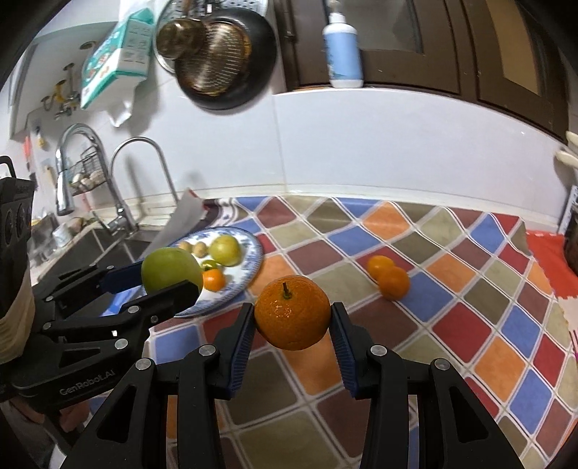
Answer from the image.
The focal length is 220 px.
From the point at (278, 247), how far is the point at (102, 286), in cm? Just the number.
28.0

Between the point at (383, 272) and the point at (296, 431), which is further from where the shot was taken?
point at (383, 272)

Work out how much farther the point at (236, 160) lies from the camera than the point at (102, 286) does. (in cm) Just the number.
31.7

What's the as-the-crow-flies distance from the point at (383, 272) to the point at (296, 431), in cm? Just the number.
19.9

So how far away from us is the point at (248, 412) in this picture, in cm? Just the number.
16.5

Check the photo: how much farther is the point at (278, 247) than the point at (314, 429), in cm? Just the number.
22.5

